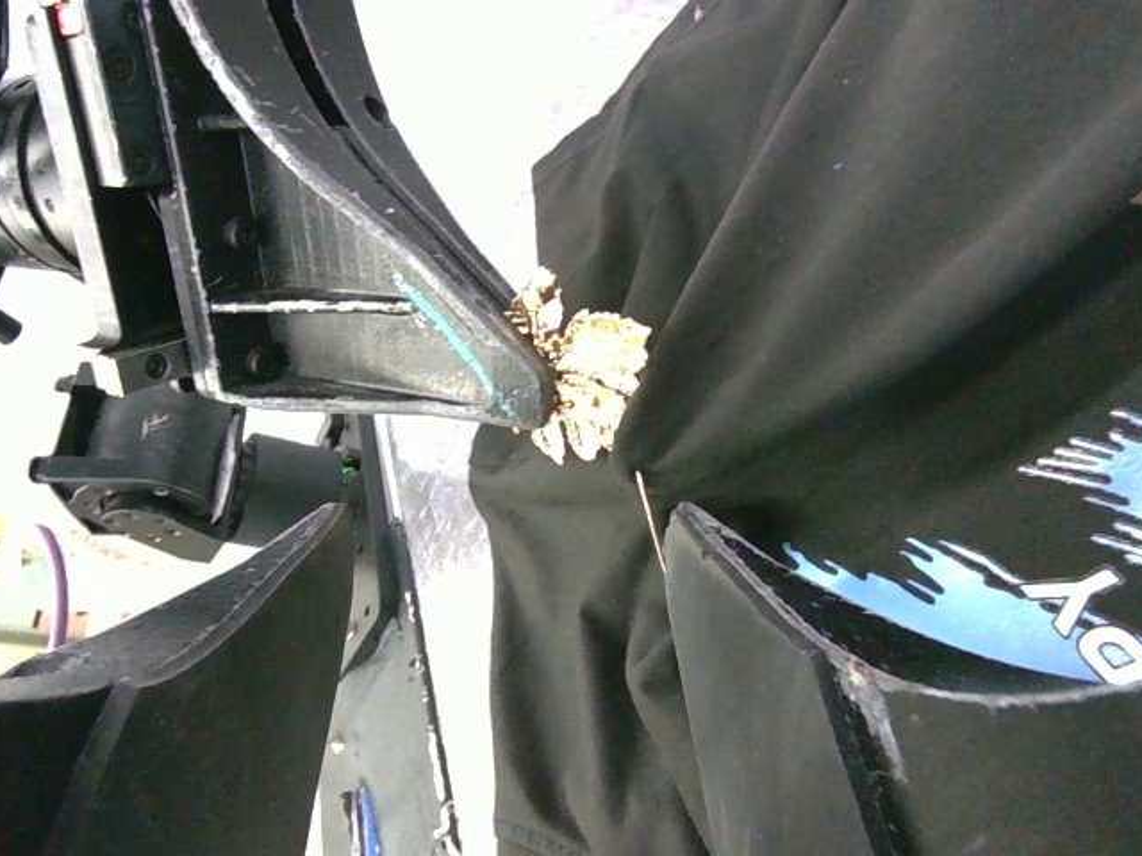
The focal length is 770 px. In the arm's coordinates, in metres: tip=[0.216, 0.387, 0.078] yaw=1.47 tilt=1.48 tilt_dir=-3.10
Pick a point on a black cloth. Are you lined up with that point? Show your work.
Black cloth: pixel (852, 177)
Spot straight below the gripper: (752, 580)
Error right in the image: about 0.060 m
Error up in the image: about 0.067 m
Image right, in the arm's axes = (cos(yaw), sin(yaw)) = (cos(1.47), sin(1.47)) = (0.101, 0.995)
Image up, in the arm's axes = (-sin(yaw), cos(yaw)) = (-0.995, 0.101)
Move = error right * image right + error up * image up = 0.060 * (0.101, 0.995) + 0.067 * (-0.995, 0.101) = (-0.061, 0.066) m
New position = tip + move = (0.216, 0.387) + (-0.061, 0.066) = (0.155, 0.453) m
Distance to move = sqrt((-0.061)^2 + 0.066^2) = 0.090 m
Lined up (within 0.02 m)? 0.090 >= 0.02, so no
